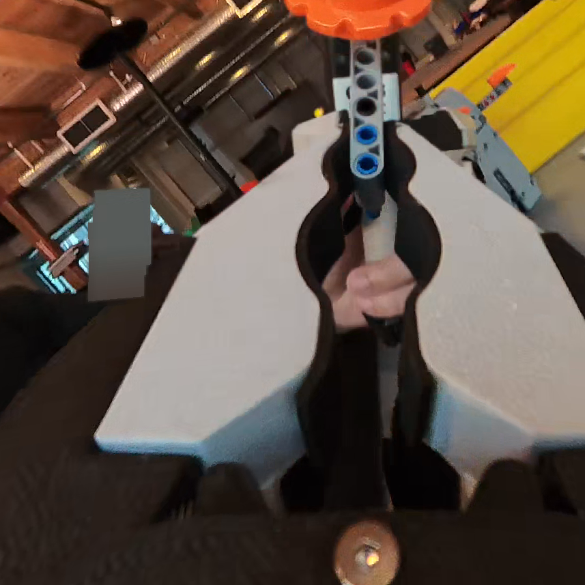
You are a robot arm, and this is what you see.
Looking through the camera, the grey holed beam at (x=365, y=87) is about 5.1 in away.
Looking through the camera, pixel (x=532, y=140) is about 17.4 in away.
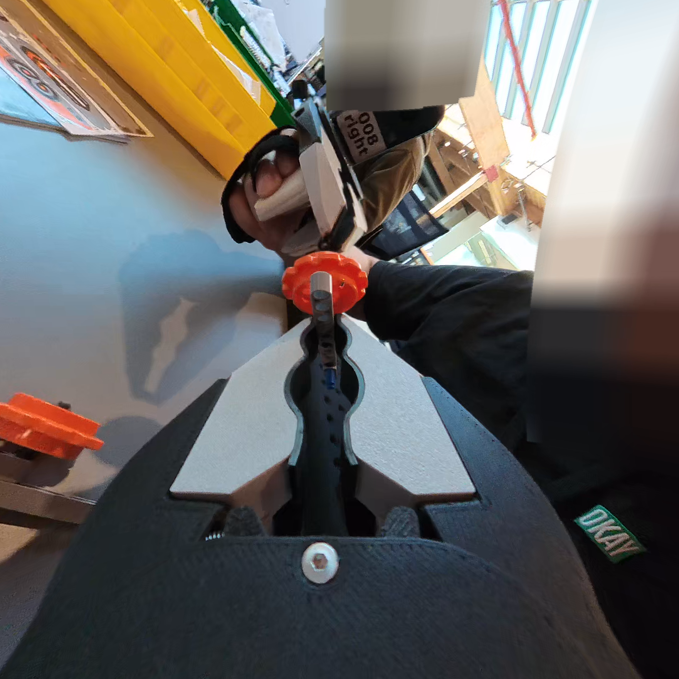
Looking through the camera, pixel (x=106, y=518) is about 2.3 in away.
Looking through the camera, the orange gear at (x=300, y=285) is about 5.4 in away.
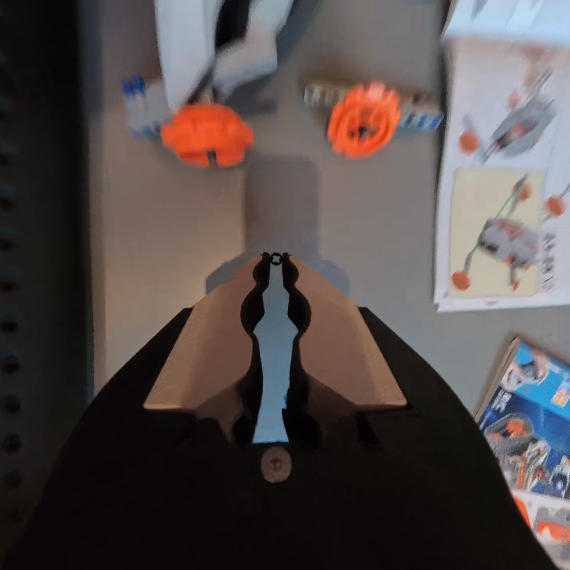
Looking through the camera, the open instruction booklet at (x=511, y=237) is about 7.7 in away.
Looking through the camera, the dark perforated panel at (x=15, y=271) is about 5.4 in away.
